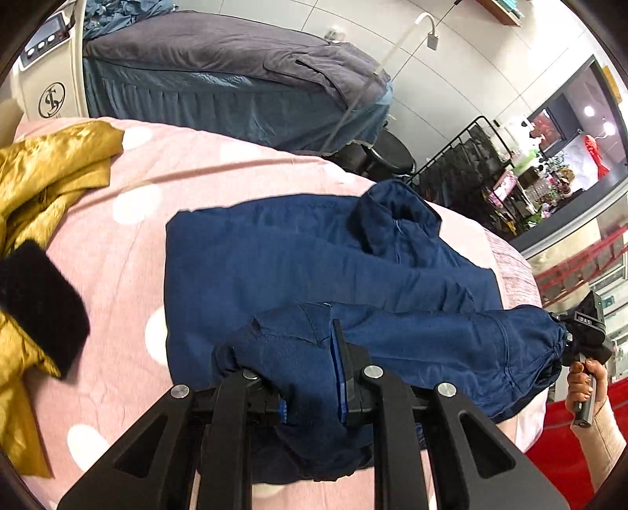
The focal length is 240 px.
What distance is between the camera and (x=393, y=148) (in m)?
1.045

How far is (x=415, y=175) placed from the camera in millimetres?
1336

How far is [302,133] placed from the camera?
77.4 cm

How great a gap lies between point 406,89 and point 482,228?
995mm

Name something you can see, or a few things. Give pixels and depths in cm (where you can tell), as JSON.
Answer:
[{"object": "black stool", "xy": [388, 153], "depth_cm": 100.8}, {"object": "navy blue jacket", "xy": [299, 258]}, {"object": "black cuff", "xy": [44, 304]}, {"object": "pink polka-dot bedspread", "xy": [130, 234], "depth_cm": 22.9}]

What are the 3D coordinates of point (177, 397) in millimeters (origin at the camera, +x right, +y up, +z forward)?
(-44, -43, 59)

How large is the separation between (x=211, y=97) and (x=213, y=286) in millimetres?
838

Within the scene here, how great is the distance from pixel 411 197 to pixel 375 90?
0.536 metres

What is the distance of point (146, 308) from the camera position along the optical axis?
21.0cm

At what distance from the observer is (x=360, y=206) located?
32.2 centimetres

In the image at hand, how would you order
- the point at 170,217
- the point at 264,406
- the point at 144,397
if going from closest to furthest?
1. the point at 264,406
2. the point at 144,397
3. the point at 170,217

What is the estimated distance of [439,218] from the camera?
14.39 inches

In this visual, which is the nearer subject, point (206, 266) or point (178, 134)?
point (206, 266)

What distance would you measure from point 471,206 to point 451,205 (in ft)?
0.327

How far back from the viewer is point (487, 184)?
0.745 metres

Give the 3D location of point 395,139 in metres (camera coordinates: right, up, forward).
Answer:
(0.428, 0.652, 1.094)

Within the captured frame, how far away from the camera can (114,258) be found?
0.688 feet

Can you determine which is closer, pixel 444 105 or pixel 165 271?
pixel 165 271
